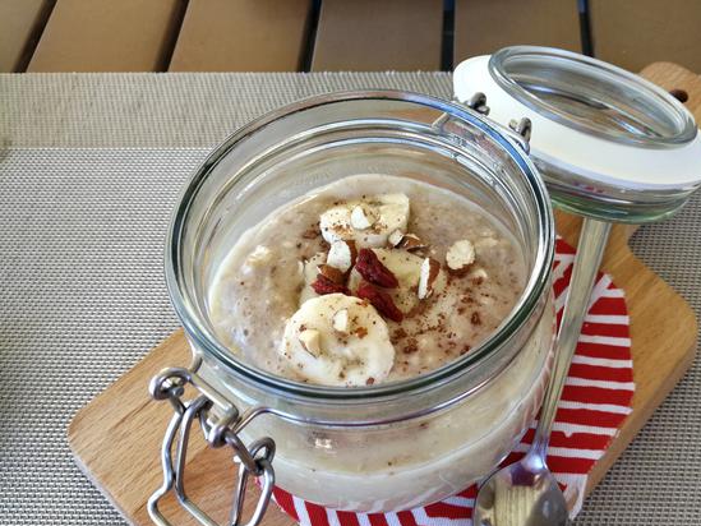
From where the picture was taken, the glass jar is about 34 cm away.
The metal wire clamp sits 33 cm from the camera.
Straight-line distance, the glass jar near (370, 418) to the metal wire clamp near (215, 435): 4 cm.
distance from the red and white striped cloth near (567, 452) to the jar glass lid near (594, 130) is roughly 11 cm
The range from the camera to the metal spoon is 40 cm.
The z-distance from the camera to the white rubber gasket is 43 cm.
